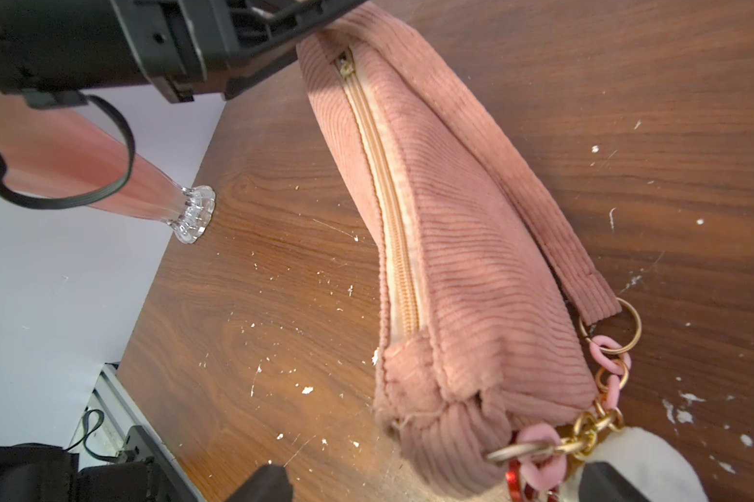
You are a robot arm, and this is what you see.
How far sideways must you move the gripper to be aligned with the pink corduroy bag located at [505, 267]? In inches, please. Use a full sentence. Answer: Seen from the wrist camera, the pink corduroy bag located at [505, 267] is offset from the fingertips by 1.4 inches right.
i need the depth for the pink corduroy bag located at [505, 267]
In inches, please. Use a full sentence. Answer: Measured from the camera, the pink corduroy bag located at [505, 267] is 5.7 inches away.
As viewed from the wrist camera, by how much is the pink corduroy bag located at [505, 267] above or below the gripper's line? In inches, please. Use a full sentence. Answer: In the tool frame, the up-or-down offset from the tool line to the pink corduroy bag located at [505, 267] is 1.2 inches up.
